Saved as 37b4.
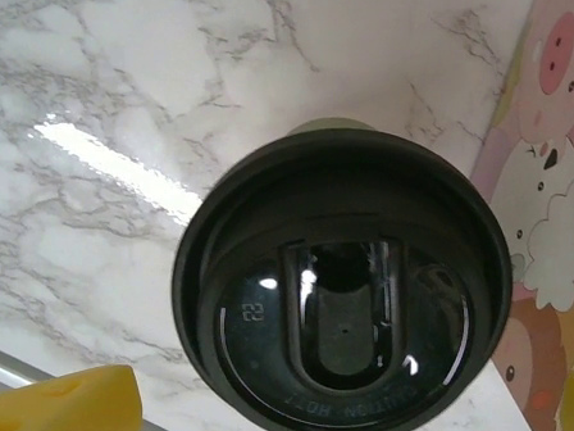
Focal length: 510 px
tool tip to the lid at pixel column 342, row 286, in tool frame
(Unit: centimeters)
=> 0.2 cm to the left, 0.6 cm up, 2.5 cm forward
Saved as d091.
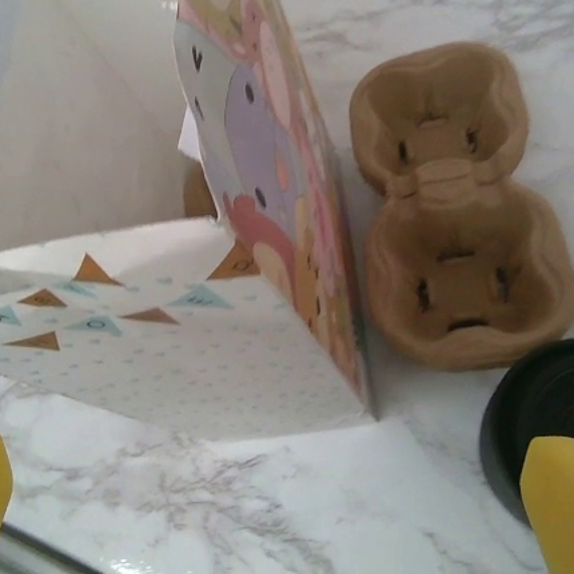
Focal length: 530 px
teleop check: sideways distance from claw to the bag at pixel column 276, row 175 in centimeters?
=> 0.3 cm to the right
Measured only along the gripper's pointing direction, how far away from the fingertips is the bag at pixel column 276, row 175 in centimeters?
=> 8.3 cm
